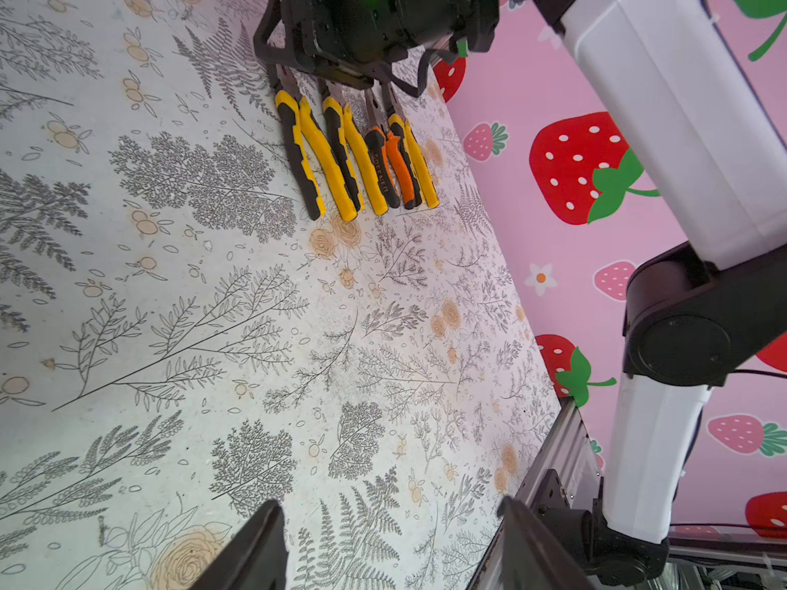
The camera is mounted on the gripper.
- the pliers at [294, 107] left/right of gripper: left
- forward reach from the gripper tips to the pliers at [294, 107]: 30 cm
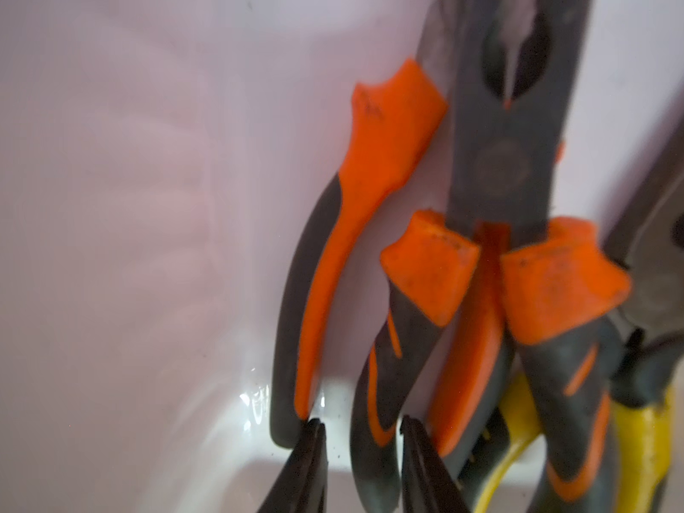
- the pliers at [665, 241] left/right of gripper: right
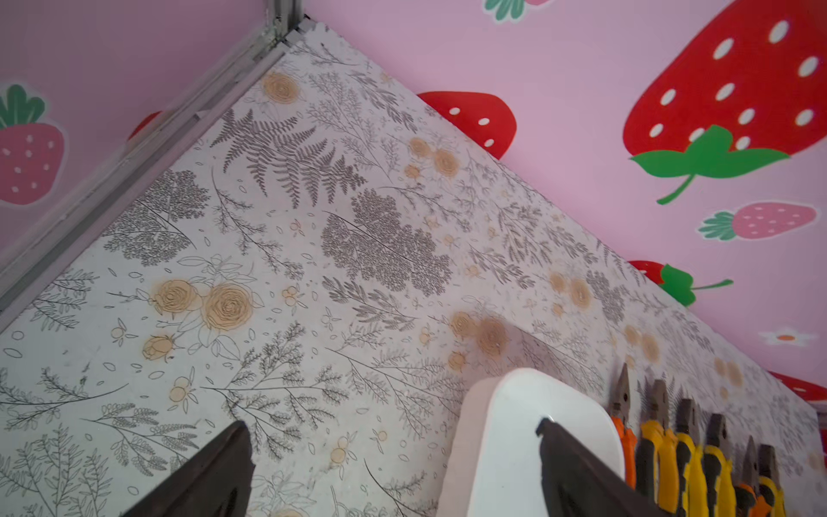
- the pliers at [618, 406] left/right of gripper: right
